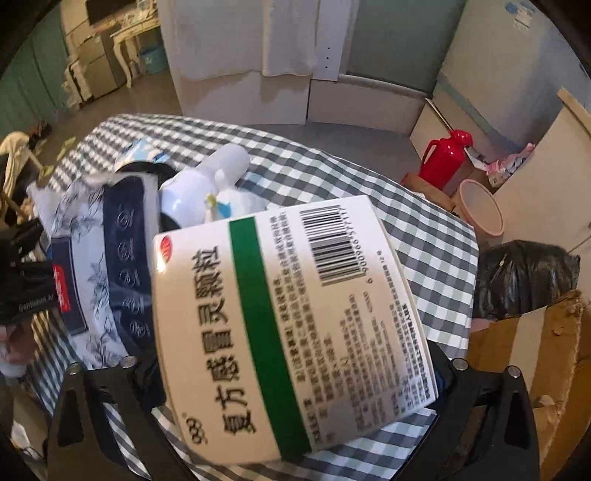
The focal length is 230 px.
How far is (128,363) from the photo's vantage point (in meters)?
0.06

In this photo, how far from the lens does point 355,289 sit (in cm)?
6.8

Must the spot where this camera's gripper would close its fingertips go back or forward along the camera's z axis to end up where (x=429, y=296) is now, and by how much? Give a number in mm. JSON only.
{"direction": "forward", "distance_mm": 27}

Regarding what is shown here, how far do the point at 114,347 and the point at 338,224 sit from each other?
13.8cm

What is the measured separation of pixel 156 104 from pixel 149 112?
0.10 metres

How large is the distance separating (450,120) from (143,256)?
1084 mm

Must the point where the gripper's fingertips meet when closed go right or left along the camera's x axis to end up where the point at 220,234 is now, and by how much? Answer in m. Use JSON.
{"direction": "left", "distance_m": 0.025}

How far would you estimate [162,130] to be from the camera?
0.767 ft

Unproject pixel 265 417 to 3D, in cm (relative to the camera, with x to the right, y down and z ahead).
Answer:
(-0.8, 4.7, 5.1)

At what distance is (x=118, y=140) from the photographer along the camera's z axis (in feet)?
0.75

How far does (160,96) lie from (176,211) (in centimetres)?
189.5

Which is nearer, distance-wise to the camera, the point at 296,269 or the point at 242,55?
the point at 296,269

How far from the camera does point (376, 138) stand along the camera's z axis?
101.5 centimetres

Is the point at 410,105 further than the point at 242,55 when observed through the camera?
Yes

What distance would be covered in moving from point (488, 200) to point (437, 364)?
2.946 ft

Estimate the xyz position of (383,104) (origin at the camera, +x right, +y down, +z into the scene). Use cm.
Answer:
(44.0, -71.3, 91.1)

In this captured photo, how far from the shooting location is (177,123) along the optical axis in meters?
0.24

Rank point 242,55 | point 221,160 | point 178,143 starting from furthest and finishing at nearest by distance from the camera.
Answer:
point 242,55
point 178,143
point 221,160

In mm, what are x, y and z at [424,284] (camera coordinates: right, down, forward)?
(102, 28, 160)

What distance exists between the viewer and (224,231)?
2.83 inches

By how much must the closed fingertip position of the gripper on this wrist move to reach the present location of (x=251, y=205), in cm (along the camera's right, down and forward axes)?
(-2.7, -6.2, 0.4)

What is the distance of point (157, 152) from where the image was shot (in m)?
0.19

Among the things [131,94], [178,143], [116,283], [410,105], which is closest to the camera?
[116,283]

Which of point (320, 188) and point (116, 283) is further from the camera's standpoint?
point (320, 188)

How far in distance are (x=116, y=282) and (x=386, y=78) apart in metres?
1.19

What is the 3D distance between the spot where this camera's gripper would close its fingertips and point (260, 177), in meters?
0.12

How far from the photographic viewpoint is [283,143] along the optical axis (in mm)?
213
